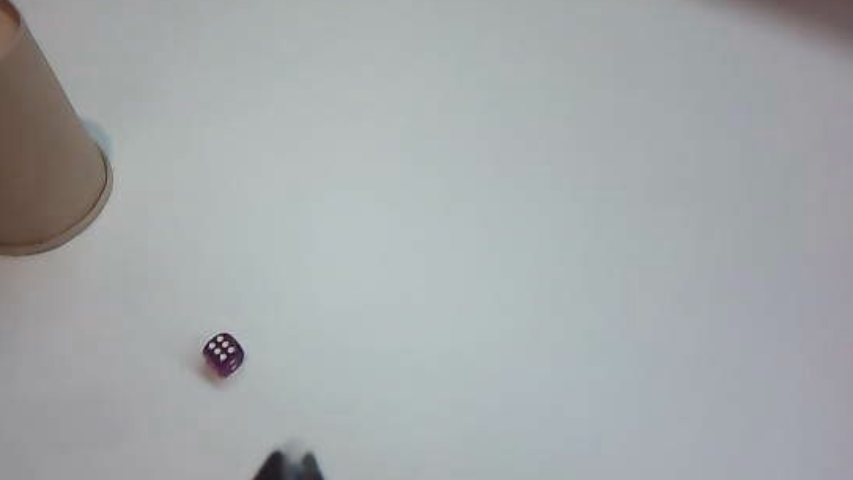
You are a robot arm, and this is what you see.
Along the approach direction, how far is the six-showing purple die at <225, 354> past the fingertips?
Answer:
Roughly 137 millimetres.
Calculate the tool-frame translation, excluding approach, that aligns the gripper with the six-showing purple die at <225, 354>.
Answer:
The gripper should go 45 millimetres left and 123 millimetres down.
